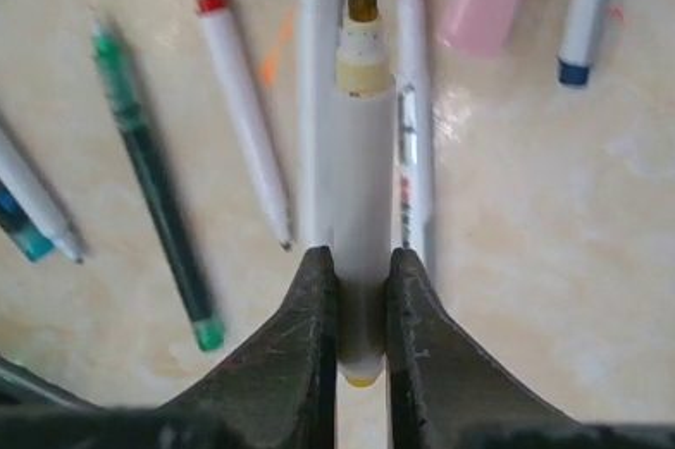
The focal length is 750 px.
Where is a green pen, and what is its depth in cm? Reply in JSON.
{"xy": [112, 62], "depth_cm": 22.8}
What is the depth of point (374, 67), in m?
0.098
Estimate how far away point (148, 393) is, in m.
0.288
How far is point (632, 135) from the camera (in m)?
0.227
